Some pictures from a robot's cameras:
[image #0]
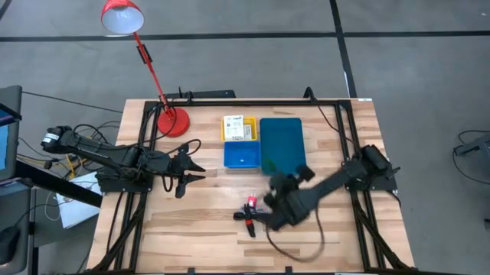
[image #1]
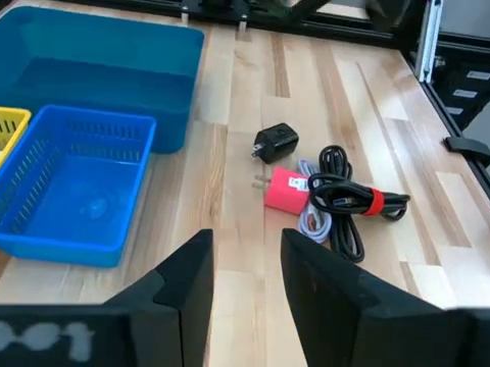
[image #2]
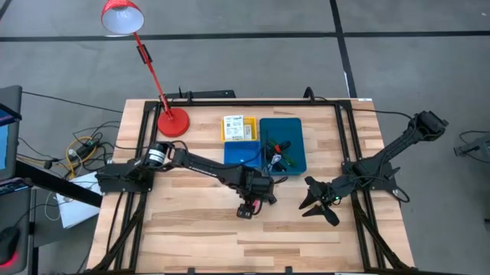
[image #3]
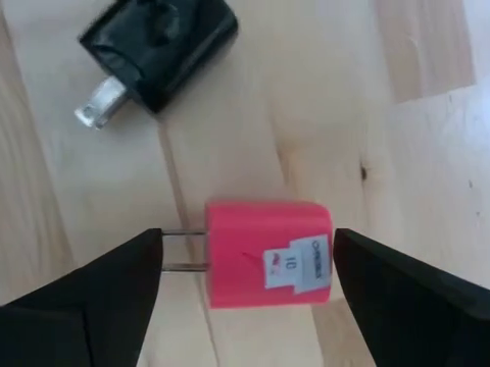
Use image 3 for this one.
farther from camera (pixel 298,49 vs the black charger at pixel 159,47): pixel 298,49
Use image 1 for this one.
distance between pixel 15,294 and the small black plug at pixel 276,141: 28.4 cm
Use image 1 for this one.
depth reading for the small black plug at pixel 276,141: 37.2 cm
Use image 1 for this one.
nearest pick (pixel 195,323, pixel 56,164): pixel 195,323
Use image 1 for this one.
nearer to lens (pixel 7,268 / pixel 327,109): pixel 7,268
